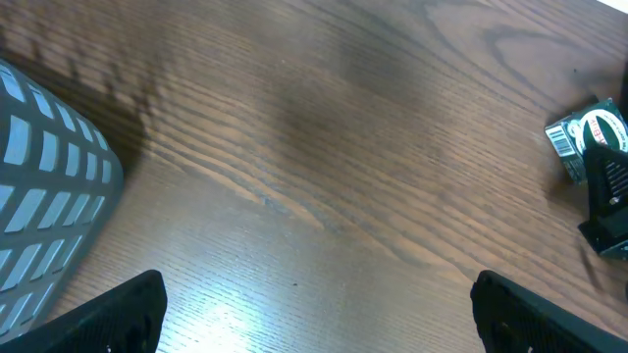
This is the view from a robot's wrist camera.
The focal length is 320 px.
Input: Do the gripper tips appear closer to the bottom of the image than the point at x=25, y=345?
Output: No.
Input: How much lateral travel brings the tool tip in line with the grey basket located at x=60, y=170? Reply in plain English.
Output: 146 millimetres left, approximately.
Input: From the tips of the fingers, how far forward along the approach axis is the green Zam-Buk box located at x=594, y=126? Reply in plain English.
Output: Looks like 223 millimetres.
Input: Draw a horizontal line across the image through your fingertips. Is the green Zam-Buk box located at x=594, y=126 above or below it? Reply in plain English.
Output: The green Zam-Buk box located at x=594, y=126 appears above the fingertips in the image.
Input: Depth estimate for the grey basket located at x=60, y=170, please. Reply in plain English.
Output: Maybe 180 millimetres.
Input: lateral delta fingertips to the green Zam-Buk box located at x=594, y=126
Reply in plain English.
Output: 267 millimetres right, more or less.
